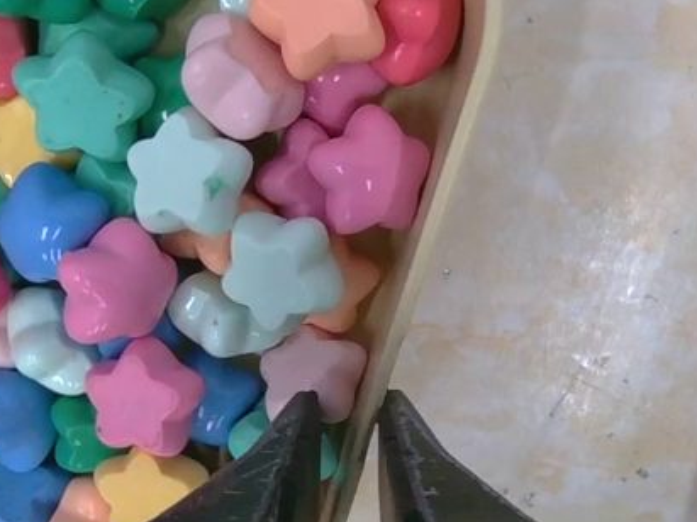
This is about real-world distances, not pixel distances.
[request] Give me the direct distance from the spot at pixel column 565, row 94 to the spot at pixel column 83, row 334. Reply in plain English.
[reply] distance from the spot at pixel column 565, row 94 to the spot at pixel column 83, row 334 is roughly 109 millimetres
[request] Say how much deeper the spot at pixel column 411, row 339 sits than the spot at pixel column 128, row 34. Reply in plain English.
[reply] Relative to the spot at pixel column 128, row 34, the spot at pixel column 411, row 339 is further back by 33 millimetres.
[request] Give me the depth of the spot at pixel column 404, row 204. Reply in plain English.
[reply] The spot at pixel column 404, row 204 sits 135 millimetres from the camera.
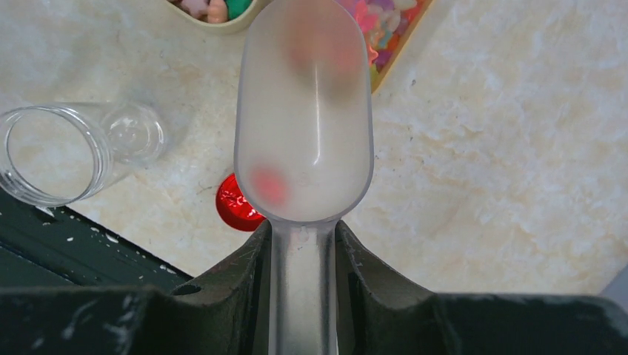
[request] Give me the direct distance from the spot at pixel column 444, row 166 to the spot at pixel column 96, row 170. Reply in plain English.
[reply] distance from the spot at pixel column 444, row 166 to the spot at pixel column 96, row 170 is roughly 316 millimetres
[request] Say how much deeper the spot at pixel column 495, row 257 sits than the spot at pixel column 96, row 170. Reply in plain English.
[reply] Relative to the spot at pixel column 96, row 170, the spot at pixel column 495, row 257 is further back by 185 millimetres.
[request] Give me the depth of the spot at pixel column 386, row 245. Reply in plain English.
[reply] The spot at pixel column 386, row 245 sits 364 millimetres from the camera.
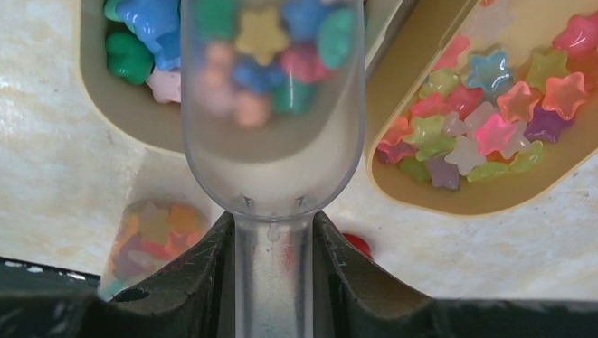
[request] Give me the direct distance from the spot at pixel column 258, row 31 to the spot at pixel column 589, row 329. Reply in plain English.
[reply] distance from the spot at pixel column 258, row 31 to the spot at pixel column 589, row 329 is roughly 89 millimetres
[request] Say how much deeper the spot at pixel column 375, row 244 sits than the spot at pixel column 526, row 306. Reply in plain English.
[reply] Relative to the spot at pixel column 526, row 306, the spot at pixel column 375, row 244 is further back by 278 millimetres.
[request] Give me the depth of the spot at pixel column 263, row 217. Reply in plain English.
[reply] The spot at pixel column 263, row 217 sits 117 millimetres from the camera.
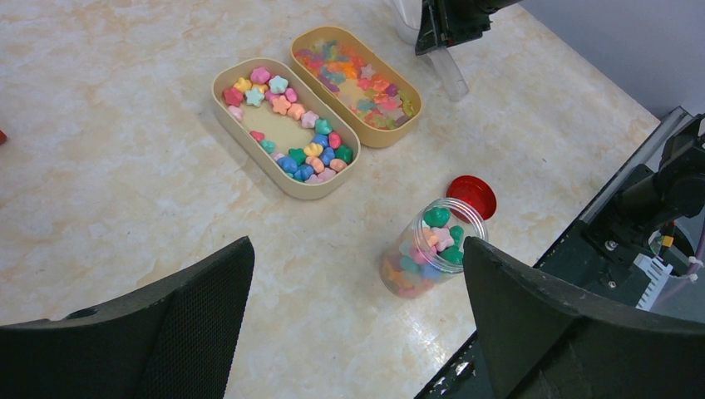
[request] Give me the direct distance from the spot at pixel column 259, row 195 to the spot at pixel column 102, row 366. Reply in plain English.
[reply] distance from the spot at pixel column 259, row 195 to the spot at pixel column 102, row 366 is roughly 353 millimetres
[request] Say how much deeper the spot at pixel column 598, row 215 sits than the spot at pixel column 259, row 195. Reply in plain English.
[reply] Relative to the spot at pixel column 259, row 195, the spot at pixel column 598, row 215 is further back by 83 millimetres.
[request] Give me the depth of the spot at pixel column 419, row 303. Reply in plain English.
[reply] The spot at pixel column 419, row 303 sits 389 millimetres from the camera.
